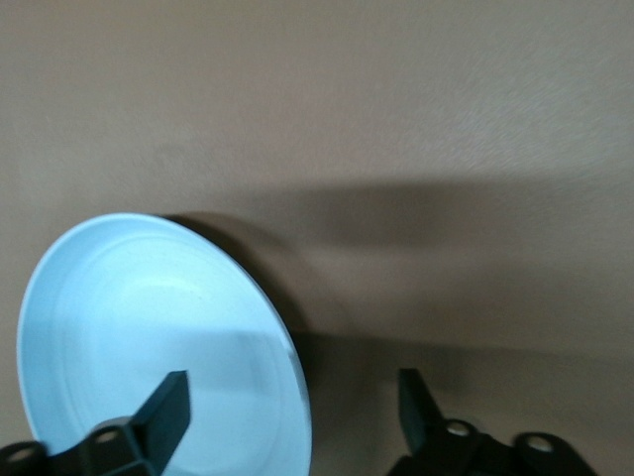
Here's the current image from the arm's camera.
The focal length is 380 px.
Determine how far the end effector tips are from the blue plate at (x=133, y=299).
12.3 centimeters
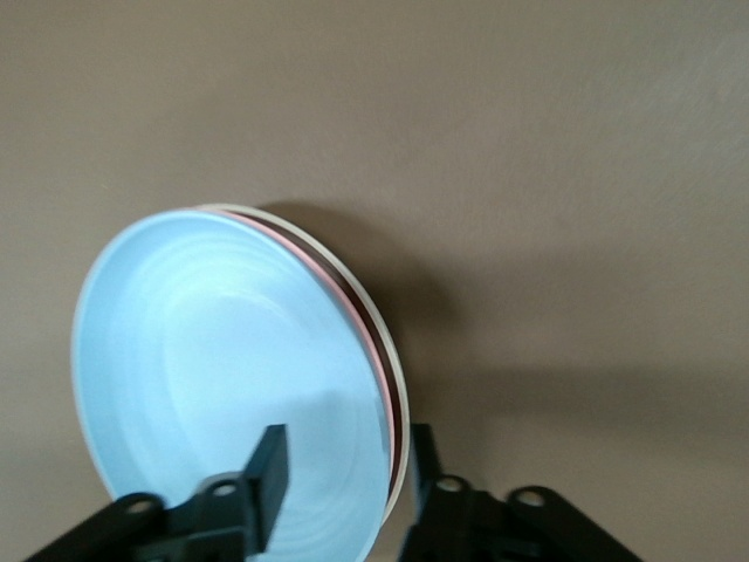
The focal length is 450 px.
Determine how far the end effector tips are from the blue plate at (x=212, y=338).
10.1 centimeters
